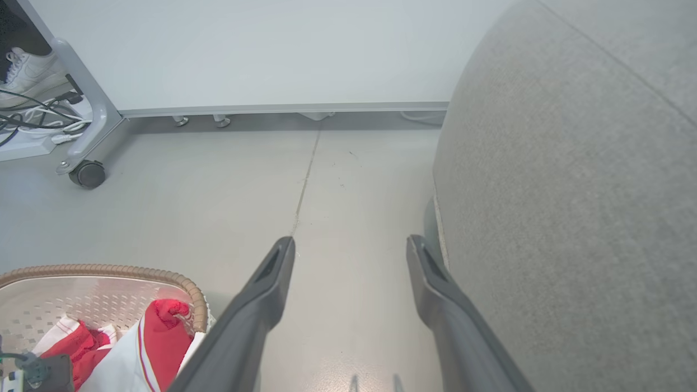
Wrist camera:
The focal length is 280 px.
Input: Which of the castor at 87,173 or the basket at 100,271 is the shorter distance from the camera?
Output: Pretty sure it's the basket.
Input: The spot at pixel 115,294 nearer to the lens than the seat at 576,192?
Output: Nope.
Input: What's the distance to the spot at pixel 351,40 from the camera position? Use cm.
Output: 49.5 cm from the camera.
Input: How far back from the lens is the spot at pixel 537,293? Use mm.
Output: About 139 mm from the camera.
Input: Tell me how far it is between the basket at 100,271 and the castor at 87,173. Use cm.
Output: My estimate is 42.5 cm.
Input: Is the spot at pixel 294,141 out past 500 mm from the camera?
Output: Yep.
